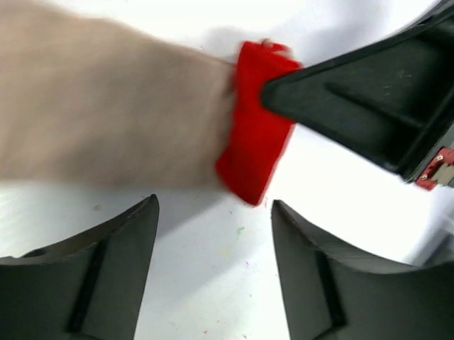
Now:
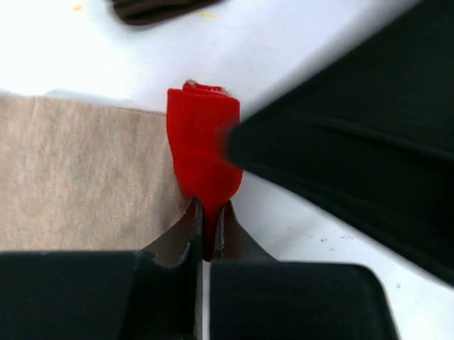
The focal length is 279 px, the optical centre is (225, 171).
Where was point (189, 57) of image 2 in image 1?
[248, 19]
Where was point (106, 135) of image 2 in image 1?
[178, 74]
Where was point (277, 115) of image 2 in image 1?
moved
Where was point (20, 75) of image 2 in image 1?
out of view
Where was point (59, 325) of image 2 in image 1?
on the gripper
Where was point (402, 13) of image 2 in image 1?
moved
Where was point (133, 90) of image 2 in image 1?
[204, 37]
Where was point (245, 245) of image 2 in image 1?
on the gripper
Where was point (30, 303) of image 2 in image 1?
on the gripper
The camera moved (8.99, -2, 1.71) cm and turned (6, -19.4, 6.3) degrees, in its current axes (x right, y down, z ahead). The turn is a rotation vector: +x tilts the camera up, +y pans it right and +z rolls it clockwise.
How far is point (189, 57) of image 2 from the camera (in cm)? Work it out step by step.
In image 1: (248, 19)
Lens distortion: small
With the camera's turn undone = (248, 19) rotated by (-6, 19.4, -6.3) degrees = (329, 38)
Parallax in x = 329 − 189 = 140 px
Pixels from centre = 329 − 225 = 104 px
Depth = (focal length × move right − pixels from centre × move ahead) / parallax = (279 × 8.99 − 104 × 1.71) / 140 = (2508.21 − 177.84) / 140 = 2330.37 / 140 = 16.6 cm
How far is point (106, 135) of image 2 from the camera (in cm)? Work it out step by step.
In image 1: (178, 74)
Lens distortion: small
With the camera's turn undone = (178, 74) rotated by (-6, 19.4, -6.3) degrees = (265, 107)
Parallax in x = 265 − 106 = 159 px
Pixels from centre = 265 − 225 = 40 px
Depth = (focal length × move right − pixels from centre × move ahead) / parallax = (279 × 8.99 − 40 × 1.71) / 159 = (2508.21 − 68.4) / 159 = 2439.81 / 159 = 15.3 cm
